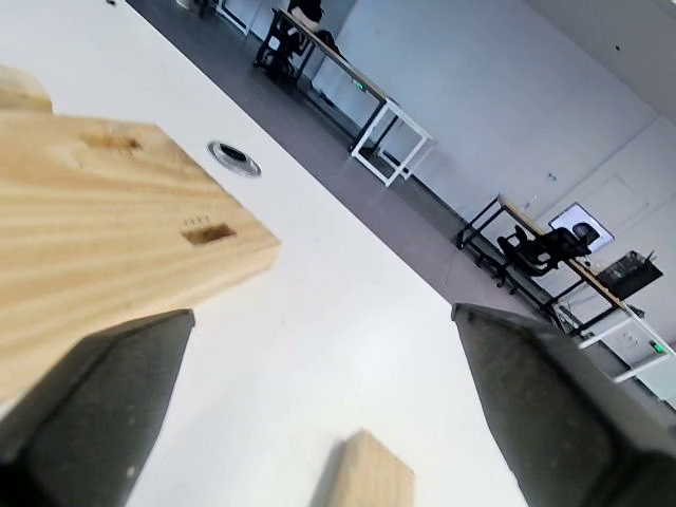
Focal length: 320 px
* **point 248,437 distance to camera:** 15.7cm.
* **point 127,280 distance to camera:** 16.3cm.
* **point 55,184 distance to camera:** 17.6cm.
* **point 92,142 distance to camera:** 21.7cm.
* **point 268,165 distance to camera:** 38.4cm.
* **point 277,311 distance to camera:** 22.5cm.
